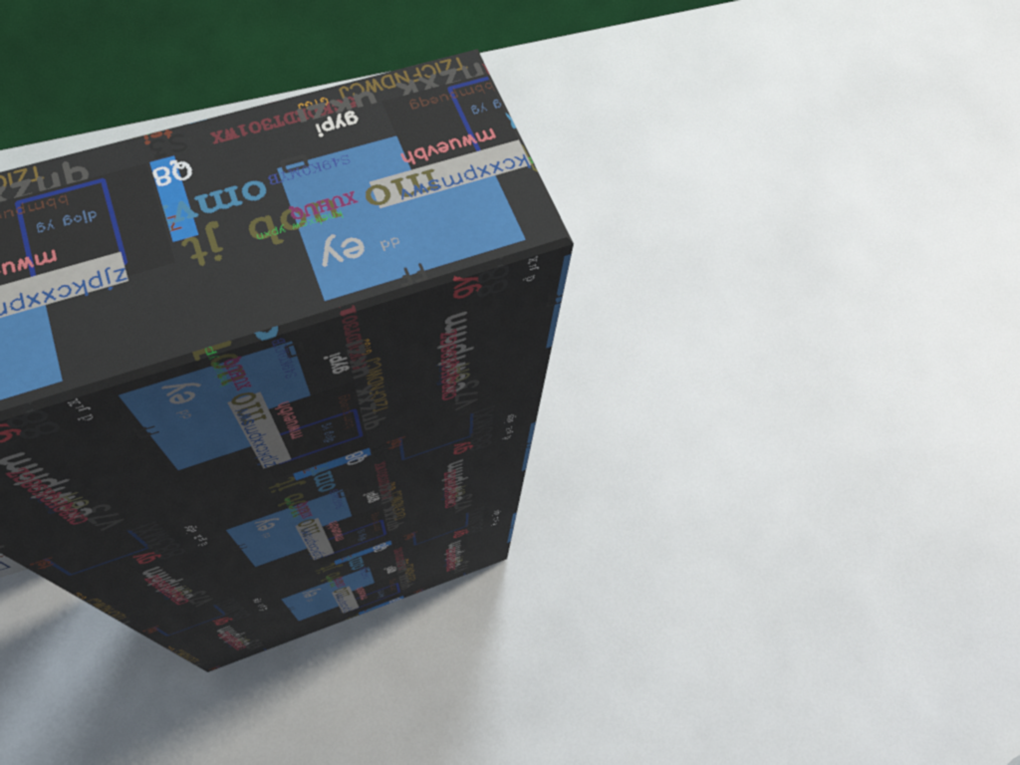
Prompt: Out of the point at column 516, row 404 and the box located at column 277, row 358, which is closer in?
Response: box located at column 277, row 358

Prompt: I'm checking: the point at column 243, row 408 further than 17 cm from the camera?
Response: no

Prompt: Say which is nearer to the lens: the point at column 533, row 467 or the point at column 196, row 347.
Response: point at column 196, row 347

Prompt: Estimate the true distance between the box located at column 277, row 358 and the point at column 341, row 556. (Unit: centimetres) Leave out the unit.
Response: 9.6

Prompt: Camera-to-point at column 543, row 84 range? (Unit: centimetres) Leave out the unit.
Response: 34.5

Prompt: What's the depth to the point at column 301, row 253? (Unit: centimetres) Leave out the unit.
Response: 11.6

